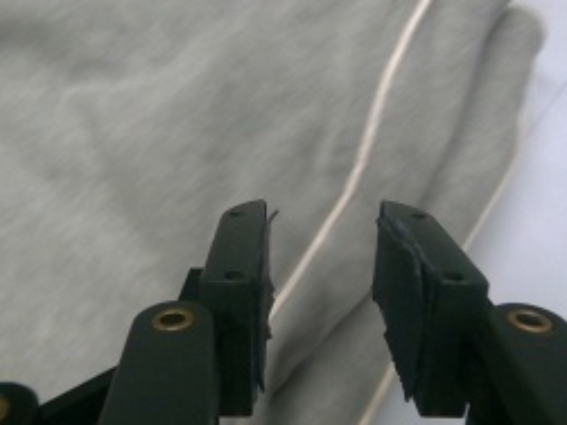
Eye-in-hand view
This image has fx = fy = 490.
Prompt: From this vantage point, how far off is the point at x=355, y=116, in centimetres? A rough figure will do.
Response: I'd say 18 cm.

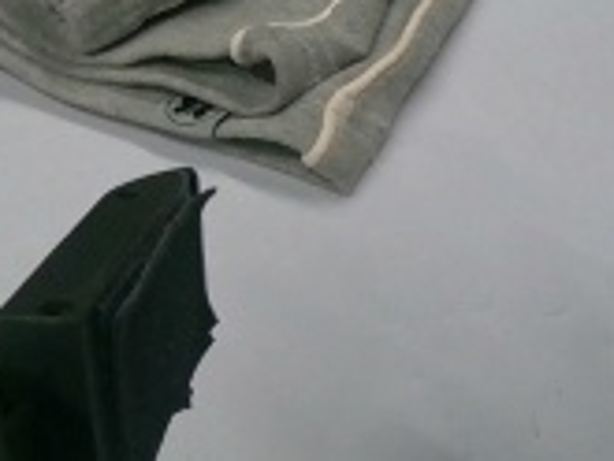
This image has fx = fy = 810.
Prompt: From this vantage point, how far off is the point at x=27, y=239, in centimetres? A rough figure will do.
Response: I'd say 18 cm.

